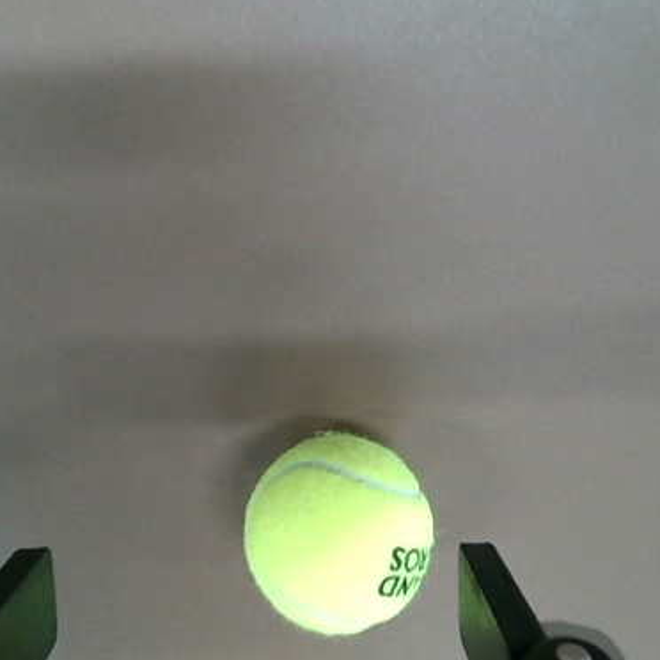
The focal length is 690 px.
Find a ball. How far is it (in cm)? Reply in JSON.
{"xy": [339, 517], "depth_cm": 22.7}
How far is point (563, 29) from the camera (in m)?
0.22
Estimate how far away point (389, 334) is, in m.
0.26
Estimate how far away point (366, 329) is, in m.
0.26
